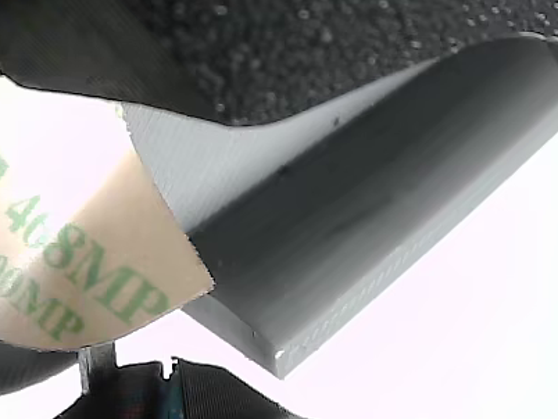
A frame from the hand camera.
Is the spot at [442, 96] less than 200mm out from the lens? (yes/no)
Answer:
Yes.
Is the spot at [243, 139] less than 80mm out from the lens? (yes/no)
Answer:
No.
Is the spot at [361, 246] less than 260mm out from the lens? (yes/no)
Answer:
Yes.
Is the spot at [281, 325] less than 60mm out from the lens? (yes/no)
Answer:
No.
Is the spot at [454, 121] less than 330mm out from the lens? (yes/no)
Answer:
Yes.
